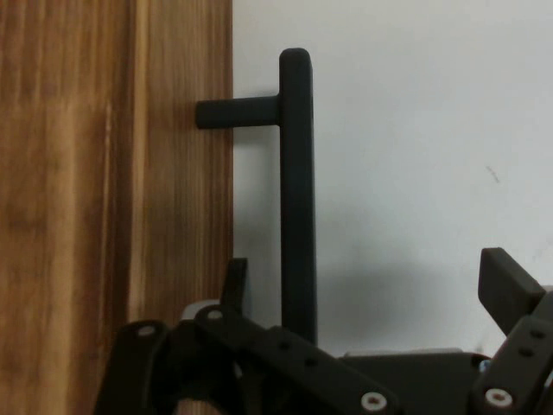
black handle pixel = (296, 199)
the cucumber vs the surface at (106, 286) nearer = not found
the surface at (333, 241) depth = 0.276 metres
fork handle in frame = no
